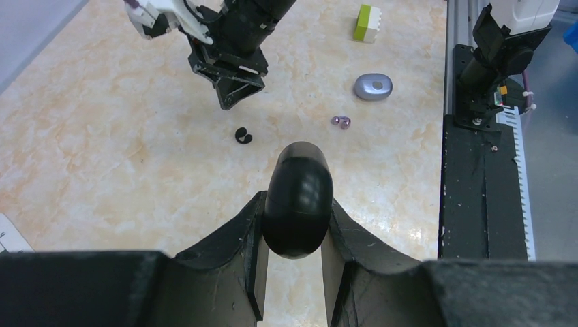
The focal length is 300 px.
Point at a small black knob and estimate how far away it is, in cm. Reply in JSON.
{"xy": [300, 192], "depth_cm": 10.0}
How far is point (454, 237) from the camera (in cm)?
40.7
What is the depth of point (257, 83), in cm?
38.4
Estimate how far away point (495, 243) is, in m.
0.40
